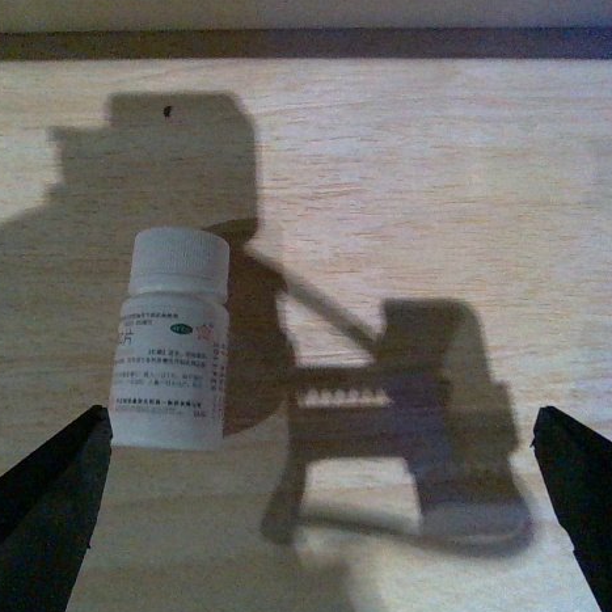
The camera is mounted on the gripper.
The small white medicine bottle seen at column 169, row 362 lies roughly five centimetres from the fingertips.
